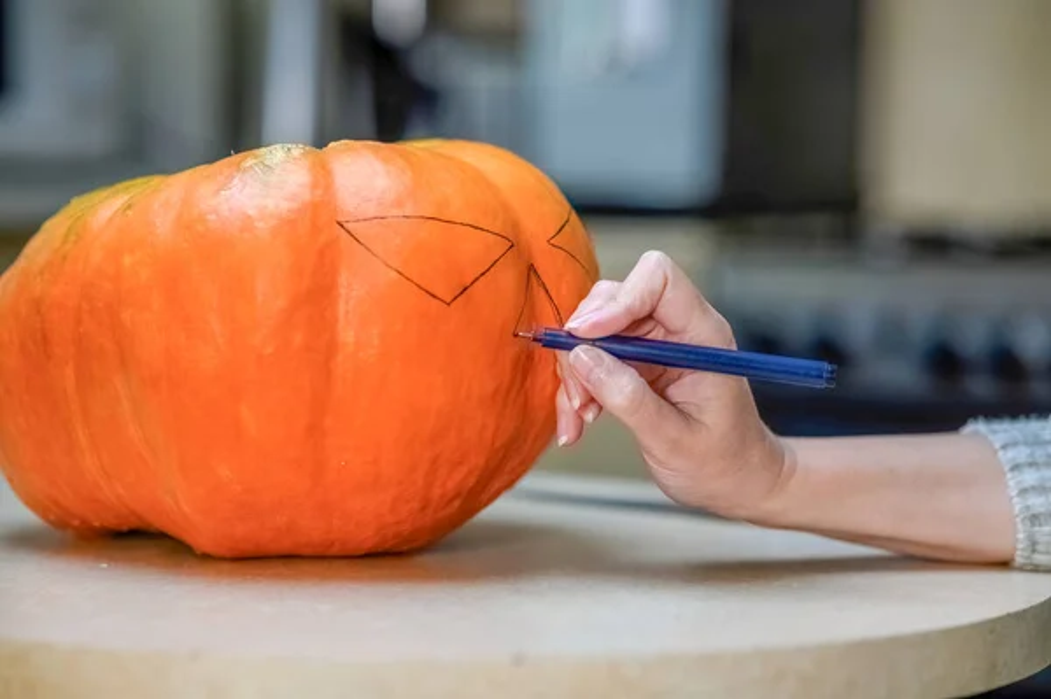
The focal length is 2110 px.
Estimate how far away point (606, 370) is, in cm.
90.9
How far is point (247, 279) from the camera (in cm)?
90.4
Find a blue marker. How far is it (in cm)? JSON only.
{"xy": [698, 356], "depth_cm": 91.6}
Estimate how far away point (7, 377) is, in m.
0.998
